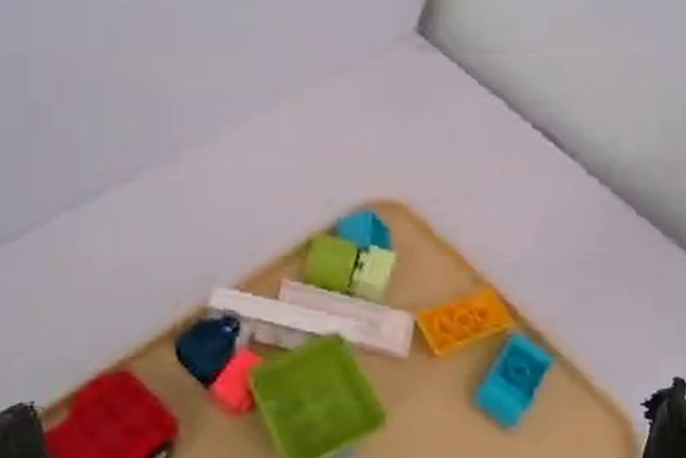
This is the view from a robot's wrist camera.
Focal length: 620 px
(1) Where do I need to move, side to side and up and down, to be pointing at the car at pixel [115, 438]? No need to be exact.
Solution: 130 millimeters to the left, 195 millimeters down
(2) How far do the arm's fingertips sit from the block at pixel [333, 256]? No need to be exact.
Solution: 343 millimeters
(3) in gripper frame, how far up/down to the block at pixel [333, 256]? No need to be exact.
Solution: 149 millimeters down
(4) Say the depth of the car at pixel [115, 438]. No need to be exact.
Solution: 346 millimeters
